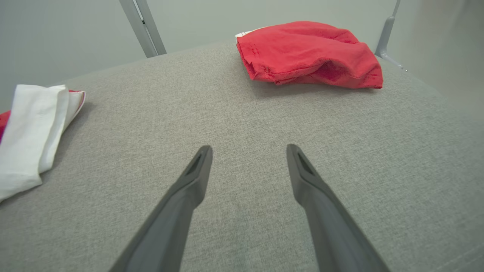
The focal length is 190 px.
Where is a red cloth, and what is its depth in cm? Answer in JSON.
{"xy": [298, 52], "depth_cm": 21.0}
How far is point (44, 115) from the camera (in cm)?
19.2
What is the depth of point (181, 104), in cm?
23.3
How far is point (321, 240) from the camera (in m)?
0.064
